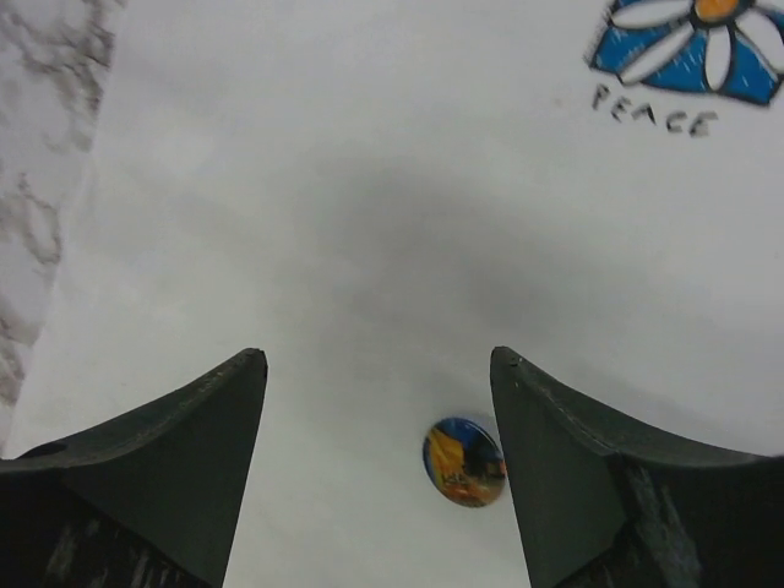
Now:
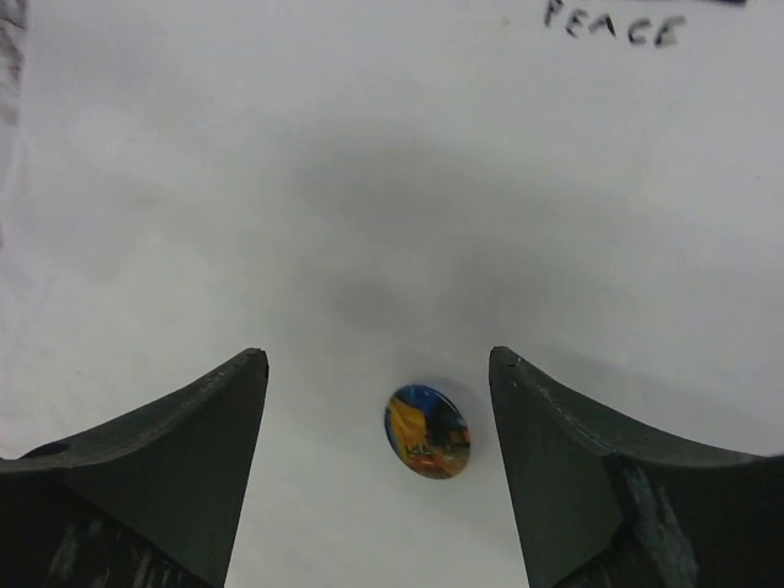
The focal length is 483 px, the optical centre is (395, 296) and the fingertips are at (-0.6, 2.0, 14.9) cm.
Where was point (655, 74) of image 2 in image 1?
[688, 158]
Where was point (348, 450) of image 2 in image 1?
[385, 475]
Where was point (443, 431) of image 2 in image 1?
[480, 463]
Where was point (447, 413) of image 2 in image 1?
[485, 446]
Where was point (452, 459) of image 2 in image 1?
[486, 489]
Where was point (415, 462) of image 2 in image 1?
[451, 490]
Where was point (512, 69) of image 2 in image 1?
[561, 142]
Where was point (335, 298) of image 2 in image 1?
[368, 324]
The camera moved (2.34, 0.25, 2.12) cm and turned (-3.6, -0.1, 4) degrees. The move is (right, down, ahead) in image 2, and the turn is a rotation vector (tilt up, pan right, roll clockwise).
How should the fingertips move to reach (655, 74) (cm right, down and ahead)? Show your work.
In image 1: (688, 158)
Lens distortion: small
Corrected for the turn = (688, 158) rotated by (3.6, 0.1, -4) degrees = (684, 104)
Parallax in y = 104 - 74 = 30 px
Pixels from centre = 104 - 296 = -192 px
Depth = (focal length * move down - pixels from centre * move ahead) / parallax = (483 * 0.25 - (-192) * 2.12) / 30 = (120.75 - (-407.04)) / 30 = 527.79 / 30 = 17.6 cm
Right of the camera: about 9.7 cm
Down from the camera: about -8.2 cm
From the fingertips = (right, down, depth) - fingertips = (9.7, -8.2, 17.6) - (-0.6, 2.0, 14.9) = (10.3, -10.2, 2.7) cm
Between the fingers? no
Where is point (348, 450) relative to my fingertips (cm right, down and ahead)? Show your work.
In image 1: (385, 475)
Lens distortion: small
Corrected for the turn = (385, 475) rotated by (3.6, 0.1, -4) degrees = (397, 441)
Parallax in x = 397 - 348 = 49 px
Pixels from centre = 397 - 395 = 2 px
Depth = (focal length * move right - pixels from centre * move ahead) / parallax = (483 * 2.34 - 2 * 2.12) / 49 = (1130.22 - 4.24) / 49 = 1125.98 / 49 = 23.0 cm
Right of the camera = (x - centre x) * depth / focal length = (348 - 395) * 23.0 / 483 = -2.2 cm
Down from the camera = (y - centre y) * depth / focal length = (450 - 296) * 23.0 / 483 = 7.3 cm
From the fingertips = (right, down, depth) - fingertips = (-2.2, 7.3, 23.0) - (-0.6, 2.0, 14.9) = (-1.6, 5.3, 8.1) cm
Between the fingers? no
